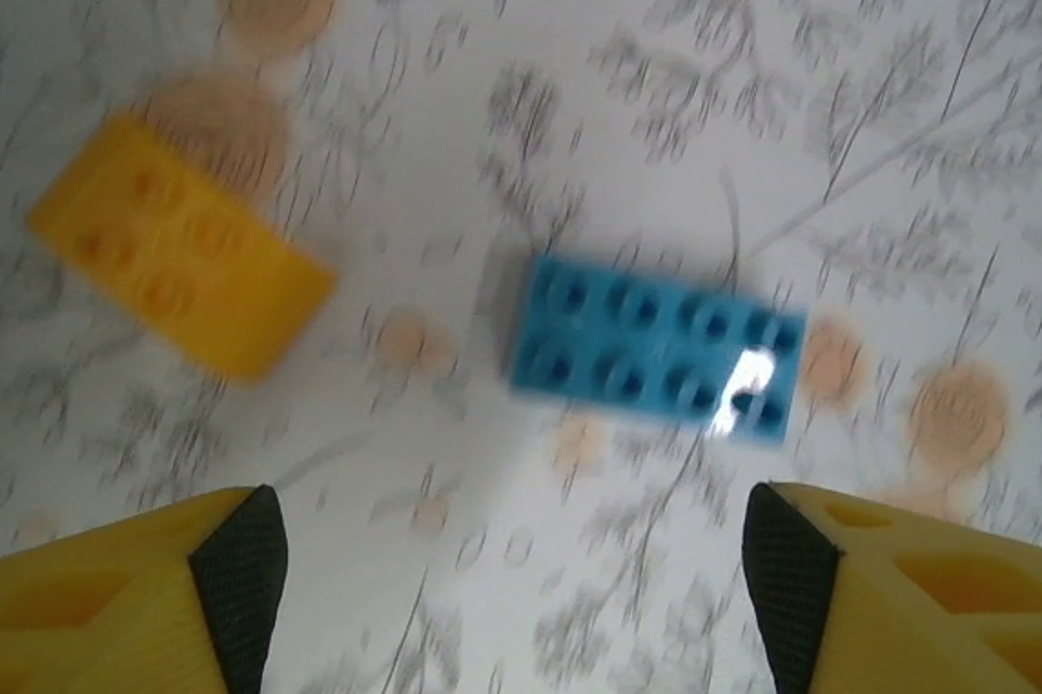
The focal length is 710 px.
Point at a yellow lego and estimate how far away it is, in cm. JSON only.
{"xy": [184, 248], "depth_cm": 14.7}
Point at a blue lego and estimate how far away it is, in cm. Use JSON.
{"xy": [658, 348], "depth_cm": 15.5}
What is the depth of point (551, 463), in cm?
17.2
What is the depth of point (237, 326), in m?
0.151
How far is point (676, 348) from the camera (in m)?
0.155
